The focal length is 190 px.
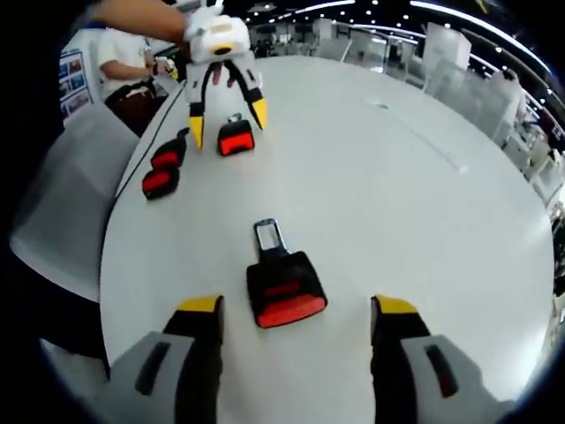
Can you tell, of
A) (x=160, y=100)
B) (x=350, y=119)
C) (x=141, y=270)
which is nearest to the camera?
(x=141, y=270)

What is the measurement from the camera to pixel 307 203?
7.48 inches

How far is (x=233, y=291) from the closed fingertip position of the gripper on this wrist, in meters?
0.05

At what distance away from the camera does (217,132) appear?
0.30 metres

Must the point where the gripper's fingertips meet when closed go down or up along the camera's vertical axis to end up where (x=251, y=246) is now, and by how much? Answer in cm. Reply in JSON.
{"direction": "up", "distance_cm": 3.4}

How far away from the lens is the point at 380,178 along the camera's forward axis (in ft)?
0.69

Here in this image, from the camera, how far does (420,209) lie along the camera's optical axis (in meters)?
0.18

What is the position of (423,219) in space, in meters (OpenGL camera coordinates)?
(0.153, -0.004, -0.174)

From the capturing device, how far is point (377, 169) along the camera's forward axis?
22.2 cm

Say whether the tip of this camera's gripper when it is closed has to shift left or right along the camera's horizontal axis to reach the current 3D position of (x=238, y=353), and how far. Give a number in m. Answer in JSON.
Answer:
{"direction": "left", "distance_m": 0.042}

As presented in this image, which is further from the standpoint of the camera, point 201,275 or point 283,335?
point 201,275

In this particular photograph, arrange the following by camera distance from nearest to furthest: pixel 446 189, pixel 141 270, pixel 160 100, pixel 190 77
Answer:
pixel 141 270 → pixel 190 77 → pixel 446 189 → pixel 160 100

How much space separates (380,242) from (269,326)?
0.407ft

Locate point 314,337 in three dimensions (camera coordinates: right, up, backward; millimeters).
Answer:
(19, -90, -116)

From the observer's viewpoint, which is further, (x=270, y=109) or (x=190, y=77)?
(x=270, y=109)

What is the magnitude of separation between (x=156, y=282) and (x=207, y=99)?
0.56 metres

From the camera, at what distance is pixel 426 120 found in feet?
1.17

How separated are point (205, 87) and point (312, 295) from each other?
28.9 centimetres

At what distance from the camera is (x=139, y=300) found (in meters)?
0.12

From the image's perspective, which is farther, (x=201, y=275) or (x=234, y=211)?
(x=234, y=211)

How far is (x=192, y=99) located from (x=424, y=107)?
2.221 feet

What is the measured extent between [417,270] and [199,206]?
236mm

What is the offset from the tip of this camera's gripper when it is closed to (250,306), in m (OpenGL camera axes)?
(-0.035, -0.009, -0.006)

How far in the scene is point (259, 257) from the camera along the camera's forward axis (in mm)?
156

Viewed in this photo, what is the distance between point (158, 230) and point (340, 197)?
0.21 metres

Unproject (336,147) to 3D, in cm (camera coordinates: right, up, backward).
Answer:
(6.8, 10.0, -25.1)

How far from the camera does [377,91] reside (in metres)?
0.46
